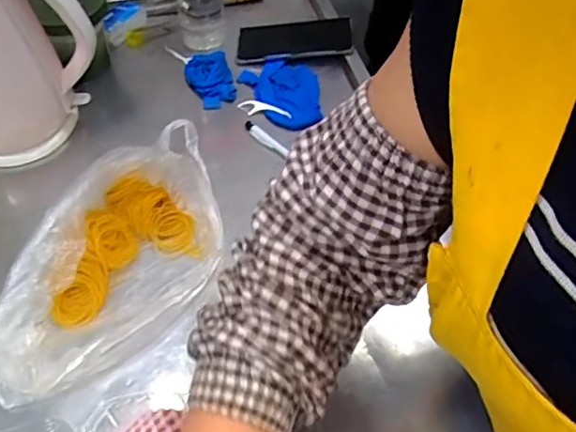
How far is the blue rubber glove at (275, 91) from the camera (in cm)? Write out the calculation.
Edges: (237, 82), (318, 82)
Real span ~ 10.9 cm
Span in pixels = 318 - 237 = 81 px
Focal length ~ 560 px
Depth = focal length * real span / span in pixels = 560 * 10.9 / 81 = 75.4 cm
